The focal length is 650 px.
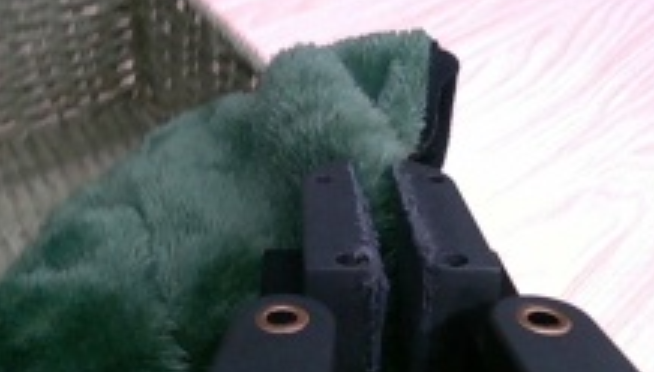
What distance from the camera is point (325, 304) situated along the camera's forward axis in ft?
0.265

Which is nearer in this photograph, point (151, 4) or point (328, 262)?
point (328, 262)

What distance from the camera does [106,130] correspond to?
1.209 ft

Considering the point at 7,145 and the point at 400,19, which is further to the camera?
the point at 400,19

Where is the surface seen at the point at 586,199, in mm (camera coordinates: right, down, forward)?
(163, 8, 412)

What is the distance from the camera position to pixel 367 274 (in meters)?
0.080

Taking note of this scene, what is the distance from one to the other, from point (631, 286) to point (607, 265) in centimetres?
1.7

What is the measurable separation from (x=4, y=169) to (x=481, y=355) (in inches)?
12.81

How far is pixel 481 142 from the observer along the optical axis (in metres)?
0.426

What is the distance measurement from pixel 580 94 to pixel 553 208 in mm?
122

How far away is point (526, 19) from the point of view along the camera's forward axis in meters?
0.528

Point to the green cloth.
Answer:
[202, 205]

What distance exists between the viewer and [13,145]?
350 mm

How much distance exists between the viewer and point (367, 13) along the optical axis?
49.2 cm

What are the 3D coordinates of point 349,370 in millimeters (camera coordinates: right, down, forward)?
(3, 23, 82)

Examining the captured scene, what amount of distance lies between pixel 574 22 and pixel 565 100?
104 mm

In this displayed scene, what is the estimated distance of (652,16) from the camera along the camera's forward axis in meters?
0.567

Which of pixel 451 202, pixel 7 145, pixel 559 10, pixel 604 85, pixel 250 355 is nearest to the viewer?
pixel 250 355

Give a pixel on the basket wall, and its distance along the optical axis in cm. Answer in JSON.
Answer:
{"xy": [55, 7], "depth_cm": 31.3}
